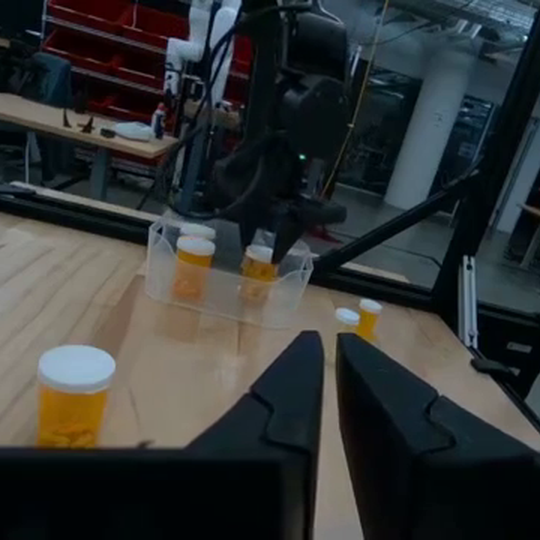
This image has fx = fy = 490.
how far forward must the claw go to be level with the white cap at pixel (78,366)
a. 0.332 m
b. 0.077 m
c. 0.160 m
c.
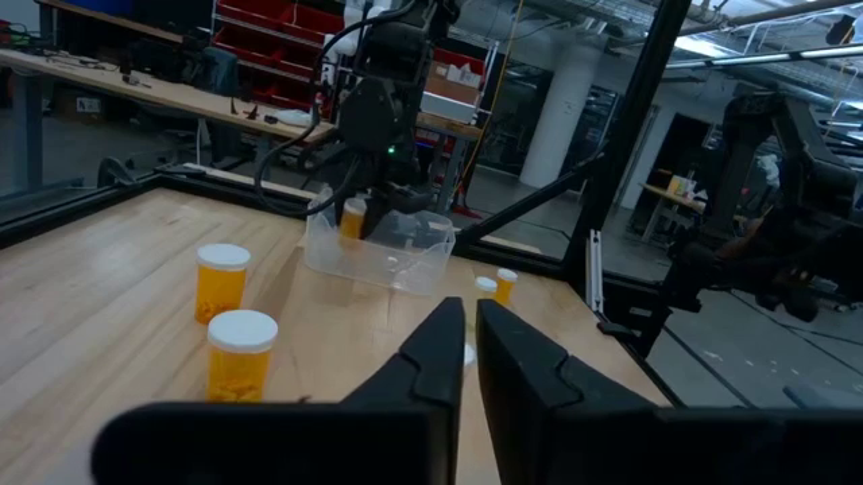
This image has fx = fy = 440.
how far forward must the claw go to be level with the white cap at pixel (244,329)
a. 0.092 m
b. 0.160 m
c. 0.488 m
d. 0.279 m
b.
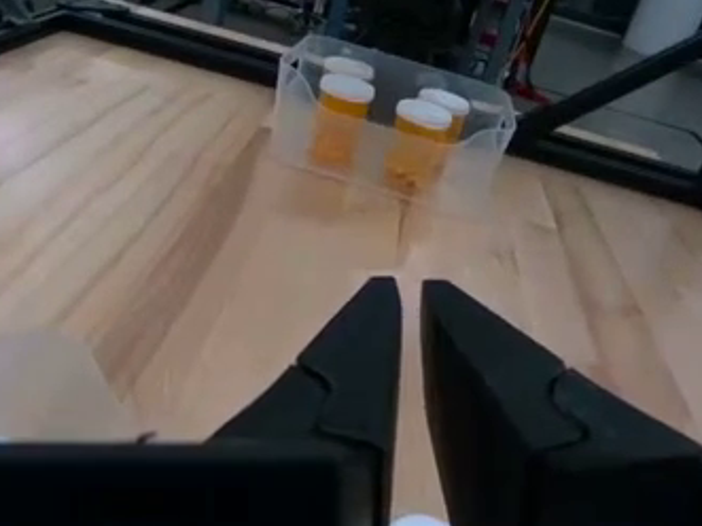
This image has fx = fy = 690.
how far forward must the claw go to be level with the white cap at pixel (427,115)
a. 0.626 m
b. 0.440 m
b.
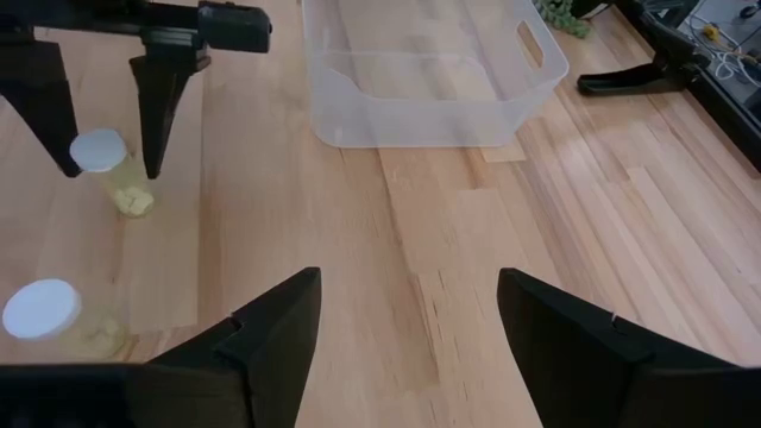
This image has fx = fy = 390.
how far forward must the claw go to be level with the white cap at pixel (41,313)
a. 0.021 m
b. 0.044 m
b.
